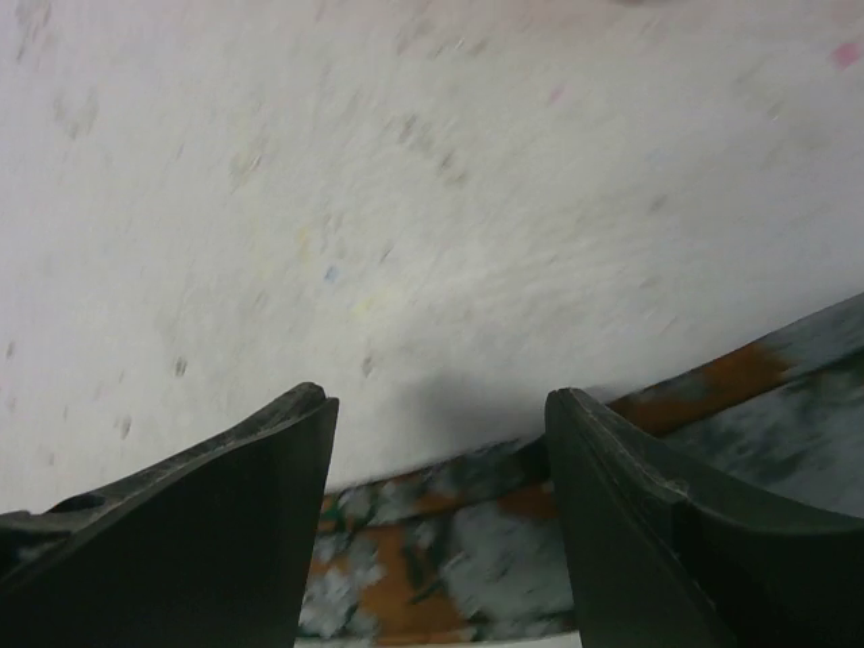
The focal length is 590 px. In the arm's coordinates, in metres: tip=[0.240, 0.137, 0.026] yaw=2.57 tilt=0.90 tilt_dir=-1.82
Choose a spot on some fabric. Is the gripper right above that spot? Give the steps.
Fabric: at (856, 412)
Going straight down, the gripper lands at: (470, 382)
Gap right in the image ≈ 0.096 m
Gap up in the image ≈ -0.002 m
Image right, in the arm's axes = (cos(yaw), sin(yaw)) = (cos(2.57), sin(2.57)) = (-0.841, 0.541)
Image up, in the arm's axes = (-sin(yaw), cos(yaw)) = (-0.541, -0.841)
Move = gap right · image right + gap up · image up = 0.096 · (-0.841, 0.541) + (-0.002) · (-0.541, -0.841) = (-0.080, 0.054) m
New position = tip + move = (0.240, 0.137) + (-0.080, 0.054) = (0.160, 0.191) m
Distance to move = √((-0.080)² + 0.054²) = 0.097 m
Lined up (within 0.02 m)? 0.097 ≥ 0.02, so no
